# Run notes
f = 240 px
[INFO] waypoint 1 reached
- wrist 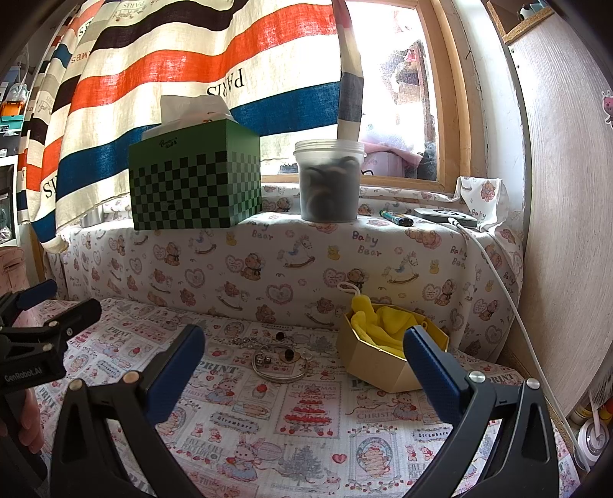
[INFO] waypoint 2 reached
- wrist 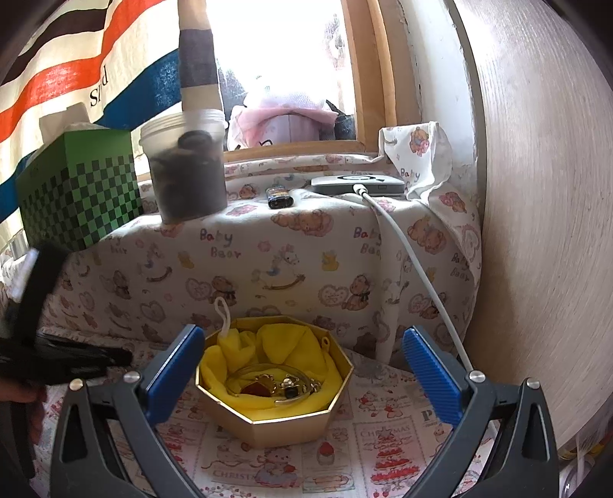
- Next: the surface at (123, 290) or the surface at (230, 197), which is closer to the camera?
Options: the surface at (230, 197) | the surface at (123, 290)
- the surface at (123, 290)
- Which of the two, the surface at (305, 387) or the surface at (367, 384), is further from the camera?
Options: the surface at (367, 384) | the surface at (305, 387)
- the surface at (367, 384)
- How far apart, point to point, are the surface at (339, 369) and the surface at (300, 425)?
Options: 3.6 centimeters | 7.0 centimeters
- 7.0 centimeters
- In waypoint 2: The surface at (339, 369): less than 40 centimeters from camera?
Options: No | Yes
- Yes
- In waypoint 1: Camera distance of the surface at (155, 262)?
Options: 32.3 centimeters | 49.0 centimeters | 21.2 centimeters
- 32.3 centimeters
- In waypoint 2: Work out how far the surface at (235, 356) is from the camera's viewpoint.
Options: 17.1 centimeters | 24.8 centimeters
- 17.1 centimeters
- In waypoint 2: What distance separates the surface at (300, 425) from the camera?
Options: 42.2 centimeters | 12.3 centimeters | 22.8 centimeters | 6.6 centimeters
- 12.3 centimeters
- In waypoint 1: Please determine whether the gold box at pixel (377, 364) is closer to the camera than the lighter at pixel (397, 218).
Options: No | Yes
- Yes
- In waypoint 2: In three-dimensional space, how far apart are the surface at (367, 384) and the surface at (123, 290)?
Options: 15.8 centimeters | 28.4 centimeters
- 28.4 centimeters
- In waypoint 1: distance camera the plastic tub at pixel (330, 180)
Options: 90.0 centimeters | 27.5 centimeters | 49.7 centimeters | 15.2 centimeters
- 27.5 centimeters
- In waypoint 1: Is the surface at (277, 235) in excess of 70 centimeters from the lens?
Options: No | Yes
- No
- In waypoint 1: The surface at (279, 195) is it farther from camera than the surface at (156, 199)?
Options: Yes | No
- Yes
